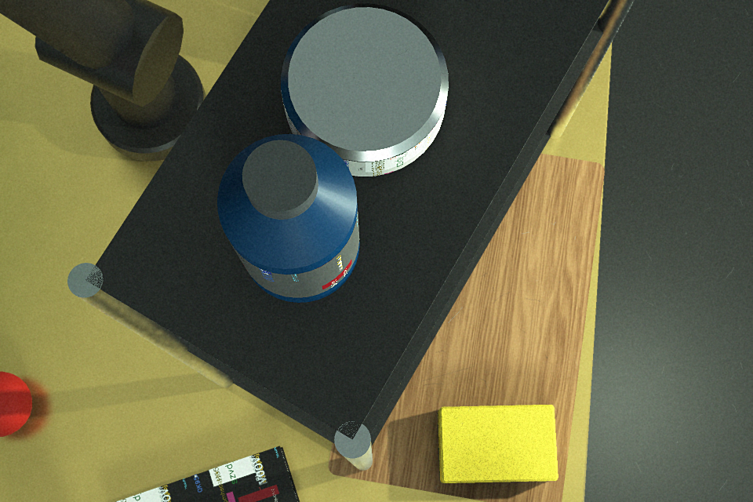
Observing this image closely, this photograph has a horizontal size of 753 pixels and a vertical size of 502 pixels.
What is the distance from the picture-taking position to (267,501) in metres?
1.00

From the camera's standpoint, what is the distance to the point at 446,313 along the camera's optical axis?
1060 millimetres

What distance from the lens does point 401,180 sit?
1.814 ft

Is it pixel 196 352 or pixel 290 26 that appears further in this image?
pixel 196 352

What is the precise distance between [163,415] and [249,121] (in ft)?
1.83

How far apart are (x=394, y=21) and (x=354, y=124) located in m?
0.06

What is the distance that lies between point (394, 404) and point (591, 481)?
876 millimetres

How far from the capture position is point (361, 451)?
0.52 metres

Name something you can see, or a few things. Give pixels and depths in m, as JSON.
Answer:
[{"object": "can", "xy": [366, 86], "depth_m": 0.527}]

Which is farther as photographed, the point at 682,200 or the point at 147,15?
the point at 682,200

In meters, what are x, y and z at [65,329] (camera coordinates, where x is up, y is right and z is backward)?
(-0.079, -0.314, -1.063)

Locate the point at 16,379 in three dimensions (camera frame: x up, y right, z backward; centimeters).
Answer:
(-12.4, -34.7, -101.4)

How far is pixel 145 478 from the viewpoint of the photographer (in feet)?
3.38

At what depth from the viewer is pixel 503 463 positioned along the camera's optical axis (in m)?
1.00

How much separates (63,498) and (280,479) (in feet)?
0.71

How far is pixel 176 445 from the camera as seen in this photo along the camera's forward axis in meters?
1.04

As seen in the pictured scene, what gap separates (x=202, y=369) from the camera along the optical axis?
34.92 inches

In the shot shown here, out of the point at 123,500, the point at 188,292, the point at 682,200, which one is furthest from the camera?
the point at 682,200
